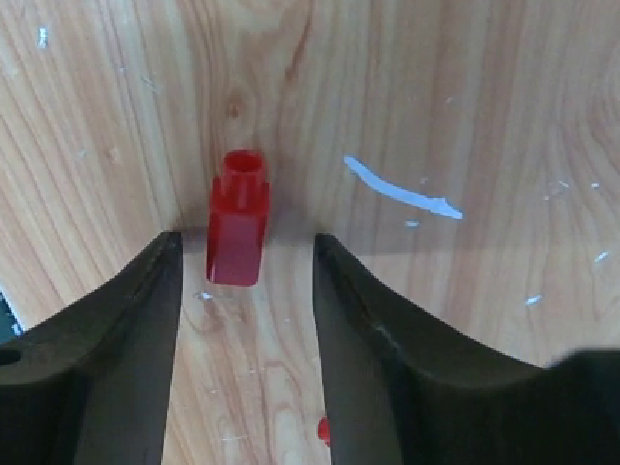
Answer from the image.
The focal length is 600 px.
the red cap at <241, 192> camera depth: 129 millimeters
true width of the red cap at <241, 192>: 12 millimeters
